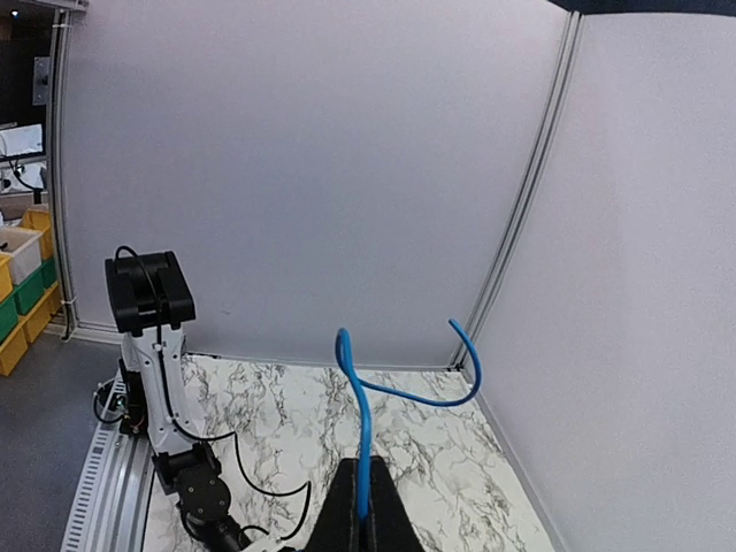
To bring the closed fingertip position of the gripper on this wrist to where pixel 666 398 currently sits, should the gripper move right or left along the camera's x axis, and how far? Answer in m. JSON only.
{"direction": "right", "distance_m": 0.472}

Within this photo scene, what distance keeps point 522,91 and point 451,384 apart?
0.729 m

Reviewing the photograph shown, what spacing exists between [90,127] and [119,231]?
23.4 cm

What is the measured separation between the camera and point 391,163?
0.799 m

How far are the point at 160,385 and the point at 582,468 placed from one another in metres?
0.706

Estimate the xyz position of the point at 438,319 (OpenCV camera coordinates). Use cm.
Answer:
(20.9, 12.0, 101.2)

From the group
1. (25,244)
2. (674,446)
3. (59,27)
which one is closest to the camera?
(674,446)

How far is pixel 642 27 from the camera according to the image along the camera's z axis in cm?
52.0

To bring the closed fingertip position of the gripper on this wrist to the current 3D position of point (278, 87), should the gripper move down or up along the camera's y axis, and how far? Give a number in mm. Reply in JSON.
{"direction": "up", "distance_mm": 401}

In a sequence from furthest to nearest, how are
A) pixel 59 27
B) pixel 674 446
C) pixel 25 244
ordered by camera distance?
pixel 25 244 → pixel 59 27 → pixel 674 446

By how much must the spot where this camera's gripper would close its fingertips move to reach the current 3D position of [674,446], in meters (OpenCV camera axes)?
(0.473, 0.209, 0.329)

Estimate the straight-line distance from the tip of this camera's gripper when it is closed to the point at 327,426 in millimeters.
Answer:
717

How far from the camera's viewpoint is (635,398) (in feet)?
1.703

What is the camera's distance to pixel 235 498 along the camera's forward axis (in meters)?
0.561

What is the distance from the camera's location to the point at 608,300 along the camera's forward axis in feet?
2.008

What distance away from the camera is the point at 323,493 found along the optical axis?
61.2 centimetres

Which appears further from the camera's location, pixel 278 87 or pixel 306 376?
pixel 306 376

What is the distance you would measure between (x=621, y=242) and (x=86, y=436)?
102.6cm

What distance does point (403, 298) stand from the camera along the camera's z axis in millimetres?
960

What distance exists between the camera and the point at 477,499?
2.138 ft

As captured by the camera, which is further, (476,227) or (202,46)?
(476,227)

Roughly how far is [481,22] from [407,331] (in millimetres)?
757

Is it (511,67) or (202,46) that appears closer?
(202,46)

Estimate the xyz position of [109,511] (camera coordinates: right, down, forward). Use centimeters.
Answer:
(-39.0, 37.4, 46.0)

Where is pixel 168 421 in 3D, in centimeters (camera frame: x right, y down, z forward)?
(-22.9, 18.0, 42.0)

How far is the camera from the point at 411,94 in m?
0.738

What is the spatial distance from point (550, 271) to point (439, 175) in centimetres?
31.7
